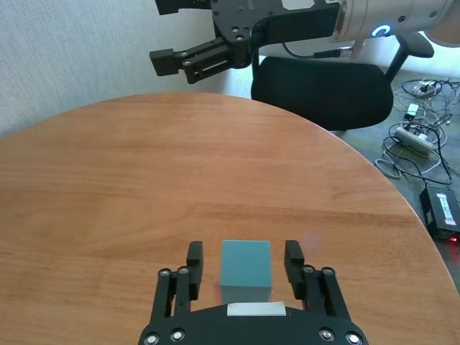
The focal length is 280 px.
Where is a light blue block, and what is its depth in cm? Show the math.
Position in the image: (245, 264)
Opposite edges: (221, 271), (271, 271)
Apparent size = 271 - 221 = 50 px
True size ≈ 2.8 cm
Depth = focal length × true size / apparent size = 280 × 2.8 / 50 = 15.7 cm
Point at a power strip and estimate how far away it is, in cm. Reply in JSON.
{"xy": [420, 145], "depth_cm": 139.2}
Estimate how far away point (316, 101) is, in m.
1.049
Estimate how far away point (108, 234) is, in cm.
29.1
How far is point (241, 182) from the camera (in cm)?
33.3
